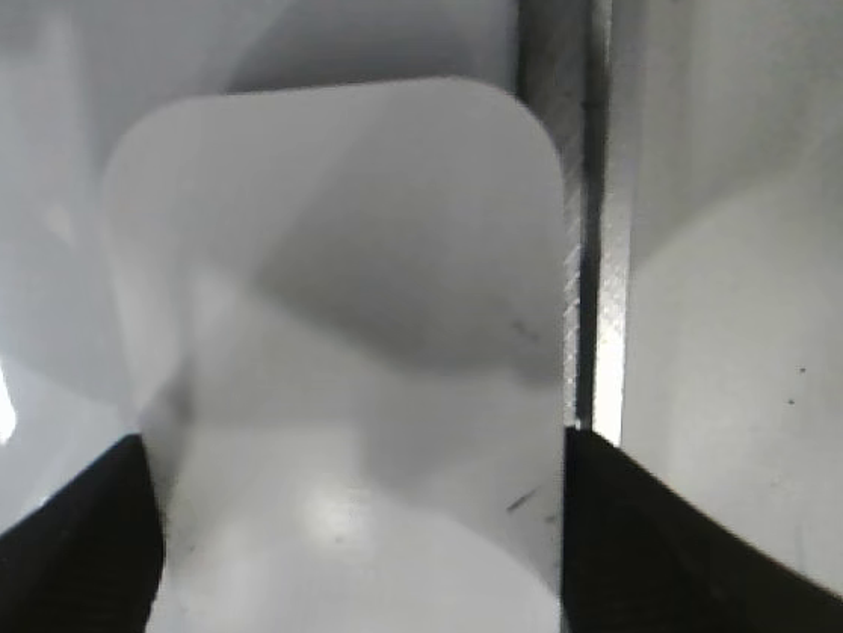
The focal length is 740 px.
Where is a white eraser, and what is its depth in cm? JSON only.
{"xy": [346, 369], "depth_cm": 10.5}
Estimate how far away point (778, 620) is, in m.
0.069
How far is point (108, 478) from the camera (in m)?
0.100
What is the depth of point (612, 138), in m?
0.123
